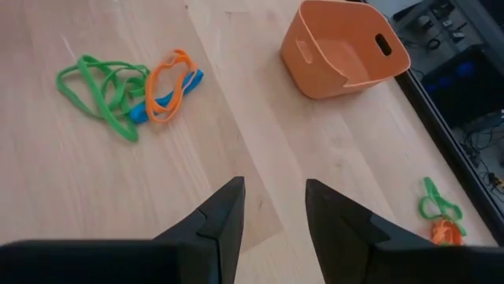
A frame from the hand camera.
Query: Relative move from jaws to the orange basket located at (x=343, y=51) in cm?
Result: right by 11.9, up by 5.0, forward by 29.2
